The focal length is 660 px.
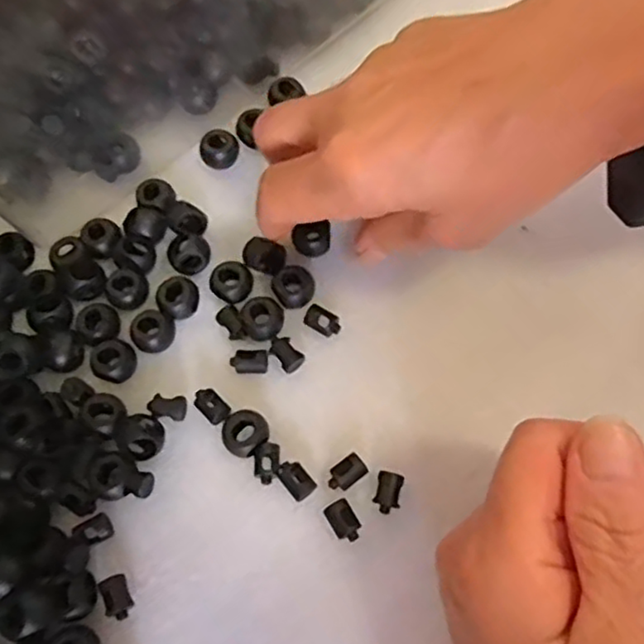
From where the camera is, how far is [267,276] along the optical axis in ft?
0.903

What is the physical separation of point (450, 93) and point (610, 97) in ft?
0.141

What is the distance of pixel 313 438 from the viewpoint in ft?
0.826

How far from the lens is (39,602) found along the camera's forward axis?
0.735 feet

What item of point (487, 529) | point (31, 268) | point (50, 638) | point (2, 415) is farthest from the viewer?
point (31, 268)

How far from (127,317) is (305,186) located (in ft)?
0.340

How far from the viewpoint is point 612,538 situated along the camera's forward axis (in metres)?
0.163

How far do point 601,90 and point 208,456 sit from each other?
0.177 meters

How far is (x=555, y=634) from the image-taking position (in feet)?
0.526

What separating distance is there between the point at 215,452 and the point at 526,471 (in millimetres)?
119

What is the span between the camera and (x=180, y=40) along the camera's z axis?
305 mm

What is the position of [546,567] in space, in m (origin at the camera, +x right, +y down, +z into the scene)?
(0.057, 0.062, 0.167)

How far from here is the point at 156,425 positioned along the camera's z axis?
0.254m

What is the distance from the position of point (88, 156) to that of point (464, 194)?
0.611 ft

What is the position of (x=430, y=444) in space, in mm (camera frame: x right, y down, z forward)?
(41, 46, 249)

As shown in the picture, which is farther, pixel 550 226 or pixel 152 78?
pixel 152 78

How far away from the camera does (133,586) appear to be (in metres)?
0.237

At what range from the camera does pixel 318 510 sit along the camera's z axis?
0.239 meters

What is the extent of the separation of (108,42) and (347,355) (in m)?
0.185

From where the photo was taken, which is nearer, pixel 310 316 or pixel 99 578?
pixel 99 578

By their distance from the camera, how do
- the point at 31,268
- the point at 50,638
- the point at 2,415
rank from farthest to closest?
the point at 31,268 > the point at 2,415 > the point at 50,638

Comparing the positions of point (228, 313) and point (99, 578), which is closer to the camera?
point (99, 578)

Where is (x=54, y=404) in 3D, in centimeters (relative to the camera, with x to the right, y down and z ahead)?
(-10.4, 3.2, 25.9)
